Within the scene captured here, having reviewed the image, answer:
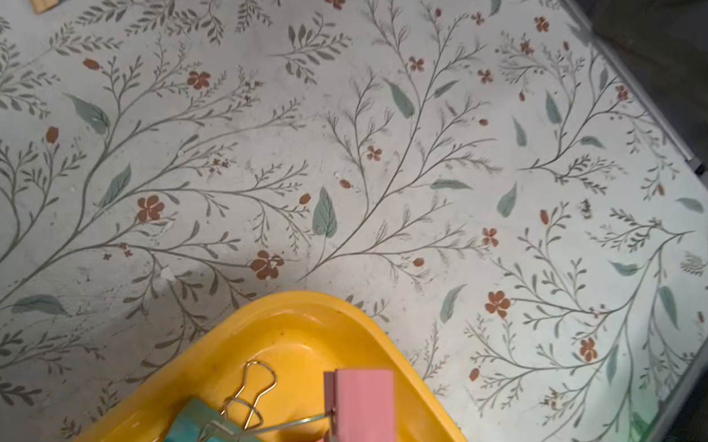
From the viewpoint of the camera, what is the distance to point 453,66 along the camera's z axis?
12.82 inches

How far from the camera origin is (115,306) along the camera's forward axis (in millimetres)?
195

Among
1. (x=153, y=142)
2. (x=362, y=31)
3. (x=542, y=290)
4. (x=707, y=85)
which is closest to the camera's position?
(x=707, y=85)

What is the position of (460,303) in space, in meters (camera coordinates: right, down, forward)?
(0.072, 0.054, 0.259)

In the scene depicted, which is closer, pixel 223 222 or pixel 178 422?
pixel 178 422

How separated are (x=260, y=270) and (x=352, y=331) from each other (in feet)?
0.255

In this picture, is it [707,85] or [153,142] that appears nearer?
[707,85]

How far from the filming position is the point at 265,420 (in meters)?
0.196

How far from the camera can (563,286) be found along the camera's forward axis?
0.951 feet

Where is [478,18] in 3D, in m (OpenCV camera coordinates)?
(0.106, -0.162, 0.353)

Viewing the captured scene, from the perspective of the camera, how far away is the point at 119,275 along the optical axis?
0.657ft

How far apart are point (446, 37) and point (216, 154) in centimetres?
21.4

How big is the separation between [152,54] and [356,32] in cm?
14.9

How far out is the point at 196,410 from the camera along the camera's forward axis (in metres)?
0.179

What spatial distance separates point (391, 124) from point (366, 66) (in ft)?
0.154

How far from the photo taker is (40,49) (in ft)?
0.748

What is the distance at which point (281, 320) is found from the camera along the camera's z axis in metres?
0.191

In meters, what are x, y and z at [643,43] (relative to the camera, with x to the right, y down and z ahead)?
(0.087, -0.049, 0.126)

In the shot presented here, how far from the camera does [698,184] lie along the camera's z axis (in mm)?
371

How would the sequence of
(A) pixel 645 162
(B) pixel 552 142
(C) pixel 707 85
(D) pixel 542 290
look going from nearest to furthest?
1. (C) pixel 707 85
2. (D) pixel 542 290
3. (B) pixel 552 142
4. (A) pixel 645 162

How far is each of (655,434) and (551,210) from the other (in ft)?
0.549

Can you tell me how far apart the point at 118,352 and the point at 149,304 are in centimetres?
2.8

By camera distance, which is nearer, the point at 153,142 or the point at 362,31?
the point at 153,142
